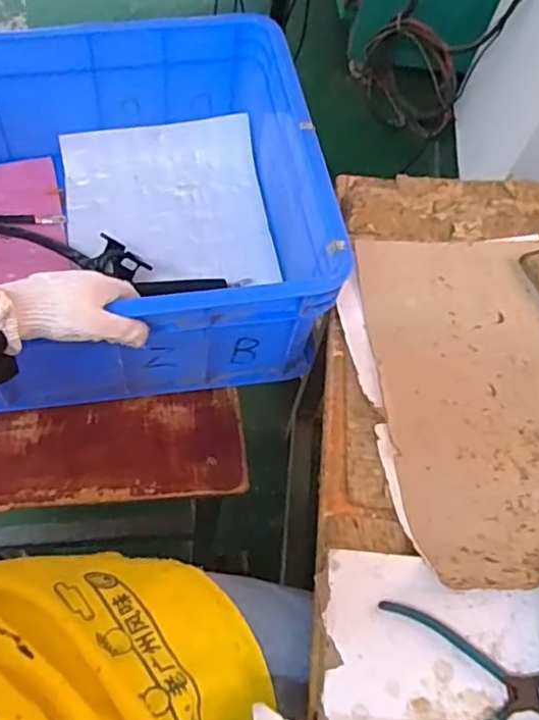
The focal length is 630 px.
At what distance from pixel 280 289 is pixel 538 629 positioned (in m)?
0.37

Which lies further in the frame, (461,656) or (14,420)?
(14,420)

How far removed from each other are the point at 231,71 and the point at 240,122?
3.22 inches

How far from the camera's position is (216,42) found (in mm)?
808

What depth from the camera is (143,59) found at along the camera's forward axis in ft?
2.65

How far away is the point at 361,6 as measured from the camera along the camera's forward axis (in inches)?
79.14

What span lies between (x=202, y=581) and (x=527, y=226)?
0.57 metres

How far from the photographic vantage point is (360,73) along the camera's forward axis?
211.5 centimetres

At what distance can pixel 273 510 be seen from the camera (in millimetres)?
1424

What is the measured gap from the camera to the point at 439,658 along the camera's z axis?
541 millimetres

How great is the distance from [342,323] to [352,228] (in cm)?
13.8

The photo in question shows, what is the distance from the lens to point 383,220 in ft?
2.60

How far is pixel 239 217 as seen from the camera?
0.89m

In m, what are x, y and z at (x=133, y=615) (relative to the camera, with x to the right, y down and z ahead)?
(-0.118, 0.217, 0.525)

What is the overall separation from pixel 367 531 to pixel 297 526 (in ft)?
2.05

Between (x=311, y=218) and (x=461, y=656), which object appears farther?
(x=311, y=218)

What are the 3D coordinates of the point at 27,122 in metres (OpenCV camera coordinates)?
(-0.343, -0.330, 0.846)

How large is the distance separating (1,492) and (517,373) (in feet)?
1.90

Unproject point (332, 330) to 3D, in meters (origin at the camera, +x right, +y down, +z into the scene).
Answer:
(0.065, -0.032, 0.722)

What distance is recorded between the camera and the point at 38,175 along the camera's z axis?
2.924 ft
